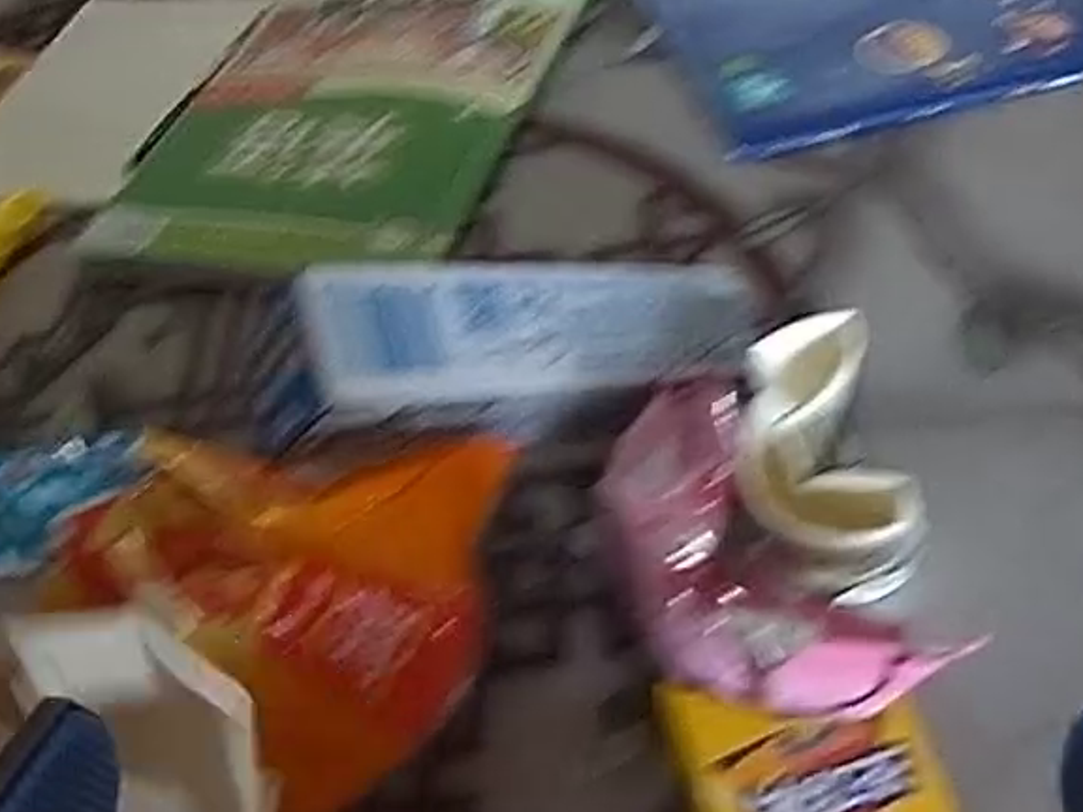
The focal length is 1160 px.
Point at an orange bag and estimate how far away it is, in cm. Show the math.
Position in the image: (329, 587)
Edges: (217, 448), (453, 706)
Span in pixels = sqrt((453 - 217)**2 + (706 - 448)**2) = 350 px
True span ~ 8.7 cm
Distance from the camera = focal length * true span / span in pixels = 1160 * 8.7 / 350 = 28.8 cm
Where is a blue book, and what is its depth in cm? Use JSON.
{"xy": [841, 27], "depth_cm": 52.1}
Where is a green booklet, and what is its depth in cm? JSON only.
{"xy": [361, 111], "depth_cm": 52.9}
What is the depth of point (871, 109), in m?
0.477
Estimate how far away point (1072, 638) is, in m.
0.311
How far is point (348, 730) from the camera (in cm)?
26.5
